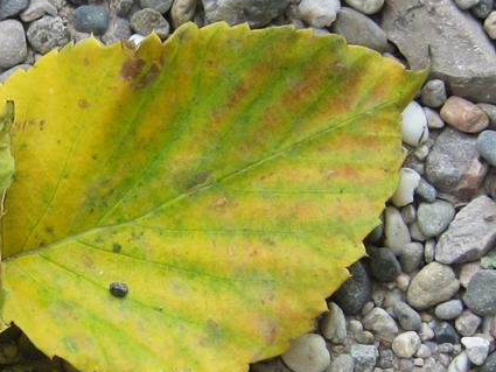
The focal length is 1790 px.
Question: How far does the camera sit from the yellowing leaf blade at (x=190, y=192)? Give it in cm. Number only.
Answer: 38

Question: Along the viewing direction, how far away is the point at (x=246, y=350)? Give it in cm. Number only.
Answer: 37

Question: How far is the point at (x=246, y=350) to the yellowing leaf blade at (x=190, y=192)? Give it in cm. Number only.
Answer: 4

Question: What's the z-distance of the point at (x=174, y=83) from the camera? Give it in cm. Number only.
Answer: 37

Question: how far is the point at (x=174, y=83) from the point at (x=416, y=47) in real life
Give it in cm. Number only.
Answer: 6

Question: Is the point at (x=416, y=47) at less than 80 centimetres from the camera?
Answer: yep

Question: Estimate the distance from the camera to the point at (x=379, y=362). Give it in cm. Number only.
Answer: 39

